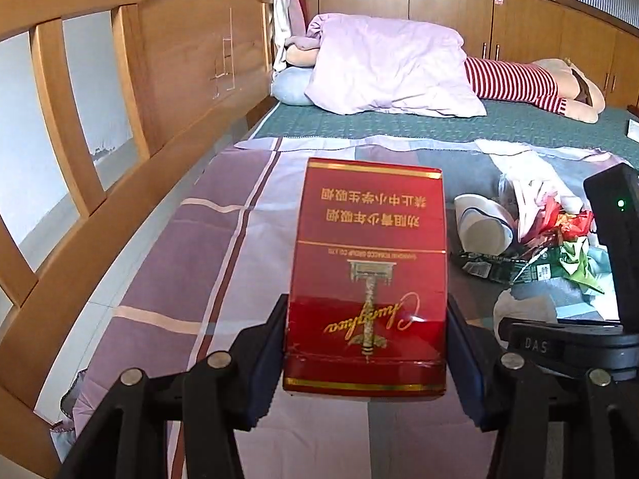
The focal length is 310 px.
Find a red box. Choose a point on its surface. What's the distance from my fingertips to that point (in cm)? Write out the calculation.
Where the fingertips would meet: at (364, 304), depth ≈ 13.1 cm
Red box: at (370, 264), depth ≈ 10.7 cm
Ahead = object depth - fingertip depth = 10.7 - 13.1 = -2.4 cm
Right of the fingertips ≈ 0.2 cm
Down from the fingertips ≈ -2.1 cm
Total distance = √(ahead² + right² + down²) = √((-2.4)² + 0.2² + (-2.1)²) = 3.2 cm
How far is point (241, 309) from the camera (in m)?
0.288
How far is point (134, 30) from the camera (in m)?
0.267
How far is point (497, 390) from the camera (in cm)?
6.6
